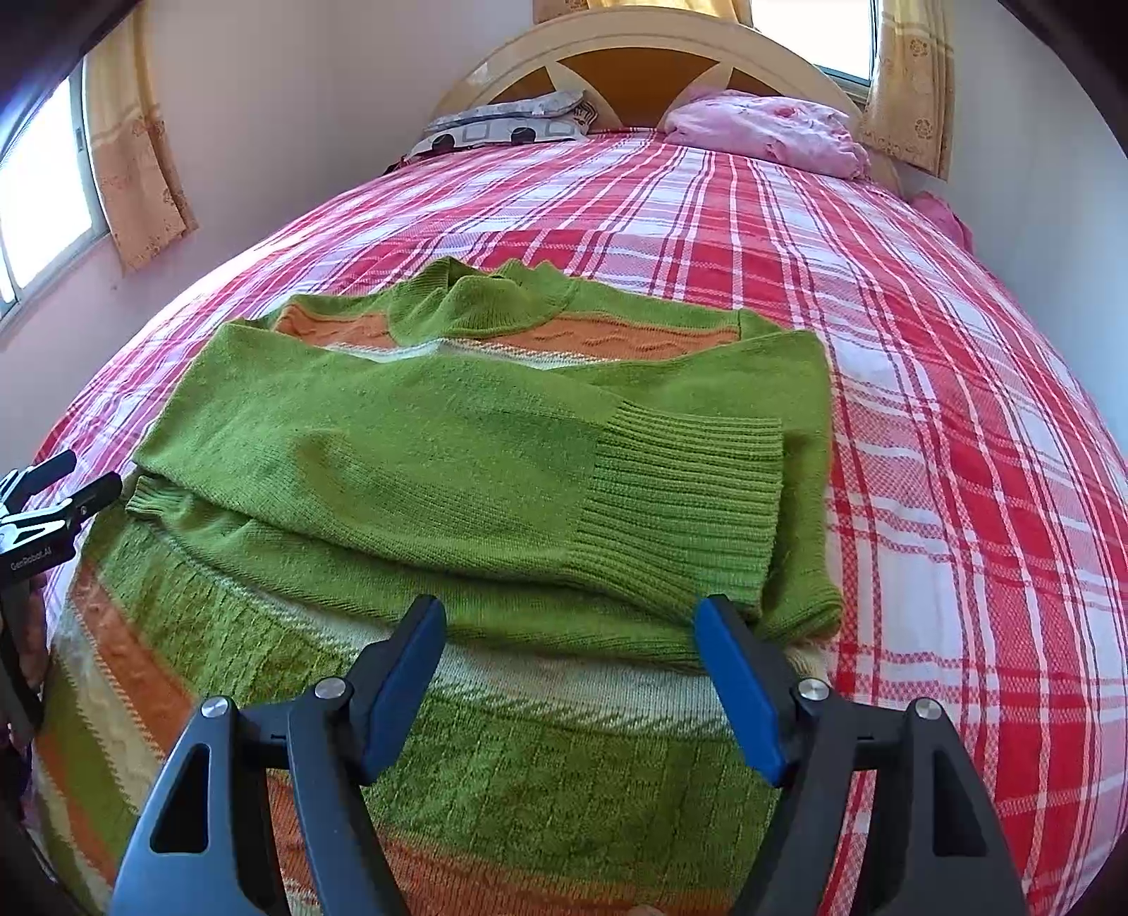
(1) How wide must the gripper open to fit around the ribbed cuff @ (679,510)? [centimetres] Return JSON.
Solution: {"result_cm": 5.9}
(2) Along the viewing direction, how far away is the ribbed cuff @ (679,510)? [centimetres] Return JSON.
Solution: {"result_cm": 12.7}
